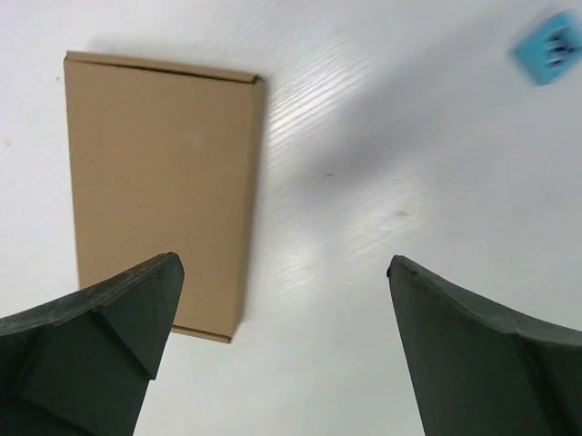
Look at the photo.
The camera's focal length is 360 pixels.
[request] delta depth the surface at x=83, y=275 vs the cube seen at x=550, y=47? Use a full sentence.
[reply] Behind the cube seen at x=550, y=47, at a greater camera distance, sits the surface at x=83, y=275, by 0.086m.
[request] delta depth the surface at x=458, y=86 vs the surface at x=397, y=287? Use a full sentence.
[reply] Behind the surface at x=397, y=287, at a greater camera distance, sits the surface at x=458, y=86, by 0.090m.
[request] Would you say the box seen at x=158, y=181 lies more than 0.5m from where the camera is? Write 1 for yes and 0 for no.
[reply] 0
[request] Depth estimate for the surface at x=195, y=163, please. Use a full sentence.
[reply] The range from the camera to the surface at x=195, y=163 is 0.244m.
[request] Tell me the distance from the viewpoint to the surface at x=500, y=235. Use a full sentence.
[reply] The distance between the camera and the surface at x=500, y=235 comes out to 0.255m.
